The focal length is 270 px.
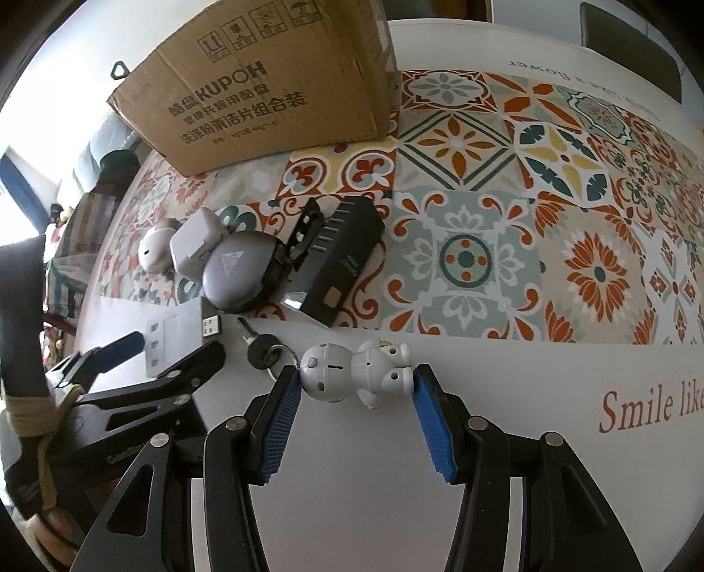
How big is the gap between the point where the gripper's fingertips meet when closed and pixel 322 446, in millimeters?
45

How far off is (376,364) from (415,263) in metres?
0.067

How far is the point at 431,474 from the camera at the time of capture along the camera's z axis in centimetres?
11.3

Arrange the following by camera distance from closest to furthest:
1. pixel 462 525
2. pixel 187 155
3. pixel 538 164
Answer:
pixel 462 525 → pixel 538 164 → pixel 187 155

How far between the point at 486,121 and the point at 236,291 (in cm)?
22.9

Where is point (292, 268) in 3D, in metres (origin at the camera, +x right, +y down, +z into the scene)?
(-0.040, -0.022, 0.169)

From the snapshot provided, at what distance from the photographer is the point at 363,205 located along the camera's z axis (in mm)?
137

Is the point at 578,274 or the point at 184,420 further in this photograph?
the point at 578,274

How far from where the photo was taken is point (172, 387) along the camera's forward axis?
10.2 cm

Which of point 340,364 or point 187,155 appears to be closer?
point 340,364

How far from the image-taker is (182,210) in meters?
0.233

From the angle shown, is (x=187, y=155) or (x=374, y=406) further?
(x=187, y=155)

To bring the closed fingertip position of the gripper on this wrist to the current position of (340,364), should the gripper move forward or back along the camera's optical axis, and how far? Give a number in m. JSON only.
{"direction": "back", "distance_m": 0.020}

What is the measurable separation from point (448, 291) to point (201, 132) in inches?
9.40

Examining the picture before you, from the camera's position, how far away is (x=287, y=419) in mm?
94

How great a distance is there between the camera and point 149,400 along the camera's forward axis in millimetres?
93

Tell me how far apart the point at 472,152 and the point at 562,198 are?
0.239ft

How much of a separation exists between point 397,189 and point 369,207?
43 millimetres

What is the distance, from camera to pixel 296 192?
7.42 inches

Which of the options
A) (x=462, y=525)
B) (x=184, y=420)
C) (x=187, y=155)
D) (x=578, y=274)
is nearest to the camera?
(x=462, y=525)

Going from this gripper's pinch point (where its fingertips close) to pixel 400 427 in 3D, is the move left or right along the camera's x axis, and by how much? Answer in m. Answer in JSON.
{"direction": "right", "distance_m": 0.021}

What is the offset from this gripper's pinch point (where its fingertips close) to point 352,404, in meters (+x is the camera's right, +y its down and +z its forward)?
(-0.003, 0.016, 0.005)

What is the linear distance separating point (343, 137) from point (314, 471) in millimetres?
229

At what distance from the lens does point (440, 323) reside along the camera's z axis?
0.443 feet

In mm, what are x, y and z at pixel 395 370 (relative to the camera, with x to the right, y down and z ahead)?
(16, 27, 108)

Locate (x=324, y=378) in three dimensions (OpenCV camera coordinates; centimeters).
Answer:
(-1.3, 3.1, 10.7)

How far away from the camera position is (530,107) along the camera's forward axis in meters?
0.164
